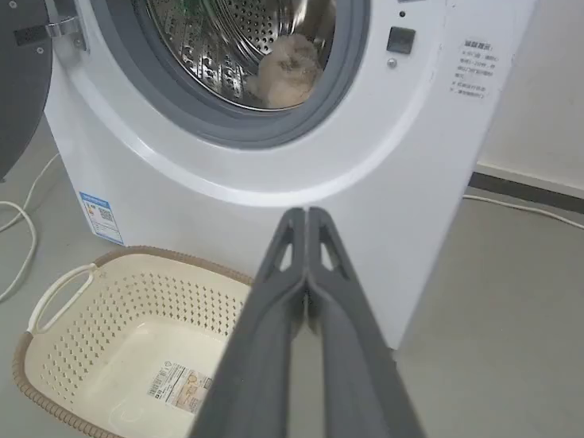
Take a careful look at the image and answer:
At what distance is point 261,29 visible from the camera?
78.9 cm

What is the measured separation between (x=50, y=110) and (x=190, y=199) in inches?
10.11

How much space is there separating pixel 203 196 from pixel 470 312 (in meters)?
0.518

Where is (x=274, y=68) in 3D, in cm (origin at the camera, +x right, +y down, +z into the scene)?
(-2.7, -22.8, 58.0)

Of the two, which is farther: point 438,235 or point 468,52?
point 438,235

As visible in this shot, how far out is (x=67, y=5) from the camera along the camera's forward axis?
46.2 centimetres

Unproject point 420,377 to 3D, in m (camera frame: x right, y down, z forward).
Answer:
(0.203, 0.250, 0.623)

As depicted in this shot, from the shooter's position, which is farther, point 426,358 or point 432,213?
point 426,358

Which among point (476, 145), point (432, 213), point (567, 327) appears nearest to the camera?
point (476, 145)

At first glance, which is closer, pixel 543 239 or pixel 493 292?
pixel 493 292

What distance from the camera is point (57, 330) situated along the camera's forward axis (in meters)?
0.521

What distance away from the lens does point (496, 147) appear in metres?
0.901

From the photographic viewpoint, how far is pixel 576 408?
1.925 feet

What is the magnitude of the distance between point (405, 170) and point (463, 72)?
0.115 meters

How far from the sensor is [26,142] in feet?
1.636

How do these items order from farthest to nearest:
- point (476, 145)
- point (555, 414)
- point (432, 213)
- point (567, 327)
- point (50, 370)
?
point (567, 327) → point (555, 414) → point (50, 370) → point (432, 213) → point (476, 145)

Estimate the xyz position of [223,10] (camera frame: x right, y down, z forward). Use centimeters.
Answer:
(-14.4, -43.7, 79.3)

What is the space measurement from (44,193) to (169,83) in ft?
1.923

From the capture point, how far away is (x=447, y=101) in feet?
1.138

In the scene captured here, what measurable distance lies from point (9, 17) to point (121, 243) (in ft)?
1.422

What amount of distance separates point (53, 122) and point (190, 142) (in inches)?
9.64

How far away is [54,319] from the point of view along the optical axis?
0.516 m

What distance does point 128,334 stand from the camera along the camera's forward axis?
644 millimetres
